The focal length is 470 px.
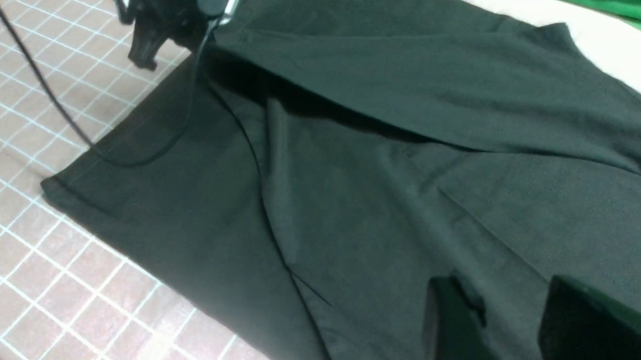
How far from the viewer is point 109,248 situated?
1.571 ft

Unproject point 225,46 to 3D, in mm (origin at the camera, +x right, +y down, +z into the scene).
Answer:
(-122, -172, 610)

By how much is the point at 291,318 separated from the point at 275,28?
1.255 feet

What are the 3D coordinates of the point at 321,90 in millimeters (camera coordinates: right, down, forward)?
(2, -105, 550)

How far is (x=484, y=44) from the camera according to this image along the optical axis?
1.843 ft

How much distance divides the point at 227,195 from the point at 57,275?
0.182 metres

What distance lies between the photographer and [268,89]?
56.4 cm

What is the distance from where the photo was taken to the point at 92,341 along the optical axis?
429mm

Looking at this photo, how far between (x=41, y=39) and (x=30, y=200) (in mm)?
273

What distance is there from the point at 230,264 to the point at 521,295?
265mm

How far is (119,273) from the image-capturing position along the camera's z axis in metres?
0.462

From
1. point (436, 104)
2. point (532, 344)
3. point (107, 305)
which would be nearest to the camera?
point (532, 344)

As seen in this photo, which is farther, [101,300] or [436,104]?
[436,104]

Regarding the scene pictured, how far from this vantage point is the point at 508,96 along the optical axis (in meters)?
0.520

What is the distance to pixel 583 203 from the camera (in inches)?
17.40

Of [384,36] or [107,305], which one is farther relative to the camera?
[384,36]

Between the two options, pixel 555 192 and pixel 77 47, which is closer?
pixel 555 192

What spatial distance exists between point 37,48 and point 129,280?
1.316 feet

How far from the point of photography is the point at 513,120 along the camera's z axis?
0.503m

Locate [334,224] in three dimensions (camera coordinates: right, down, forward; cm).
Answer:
(1.4, 4.4, 45.9)

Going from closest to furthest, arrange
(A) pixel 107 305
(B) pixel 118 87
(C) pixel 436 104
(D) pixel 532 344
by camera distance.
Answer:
(D) pixel 532 344 < (A) pixel 107 305 < (C) pixel 436 104 < (B) pixel 118 87

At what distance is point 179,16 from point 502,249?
0.371 meters

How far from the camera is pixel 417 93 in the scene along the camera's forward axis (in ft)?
1.762
